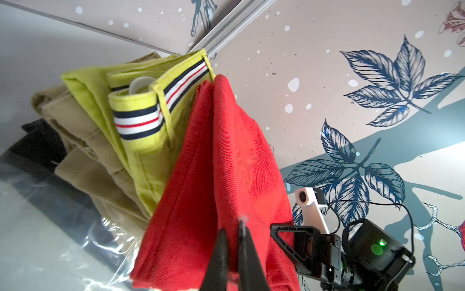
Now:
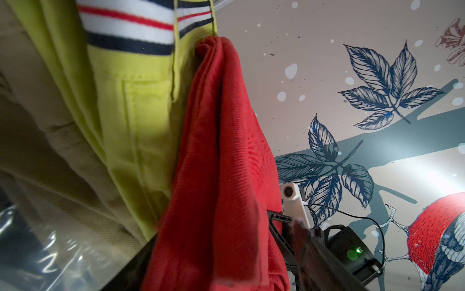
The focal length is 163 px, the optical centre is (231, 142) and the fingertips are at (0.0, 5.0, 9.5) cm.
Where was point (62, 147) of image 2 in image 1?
[120, 182]
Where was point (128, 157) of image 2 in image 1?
[145, 187]
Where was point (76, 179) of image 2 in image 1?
[129, 199]
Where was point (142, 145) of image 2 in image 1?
[151, 180]
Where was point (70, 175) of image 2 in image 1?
[126, 198]
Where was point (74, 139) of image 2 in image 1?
[125, 177]
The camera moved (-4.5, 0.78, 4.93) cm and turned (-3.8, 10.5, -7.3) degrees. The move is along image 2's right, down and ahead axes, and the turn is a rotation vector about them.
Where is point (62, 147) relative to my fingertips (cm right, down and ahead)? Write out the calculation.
Same point in image 1: (120, 182)
Lens distortion: small, but non-square pixels can throw off triangulation
Depth by eye ≈ 8.7 cm
Right of the camera = (x - centre x) × depth / focal length = (62 - 231) × 8.7 / 163 = -9.0 cm
Down from the camera = (y - centre y) × depth / focal length = (147 - 142) × 8.7 / 163 = 0.3 cm
From the fingertips = (right, down, depth) - fingertips = (-9.0, 0.3, 8.7) - (0.0, 5.0, 9.5) = (-9.0, -4.7, -0.8) cm
Between the fingers? no
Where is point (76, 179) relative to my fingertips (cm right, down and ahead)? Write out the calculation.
Same point in image 1: (129, 199)
Lens distortion: small
Corrected for the turn = (129, 199) rotated by (3.8, -10.5, 7.3) degrees = (77, 178)
Shift in x = 77 - 76 = 1 px, too small to triangulate
Depth by eye ≈ 10.0 cm
Right of the camera ≈ -9.5 cm
Down from the camera ≈ 2.1 cm
From the fingertips = (right, down, depth) - fingertips = (-9.5, 2.1, 10.0) - (0.0, 5.0, 9.5) = (-9.5, -2.9, 0.5) cm
Between the fingers? no
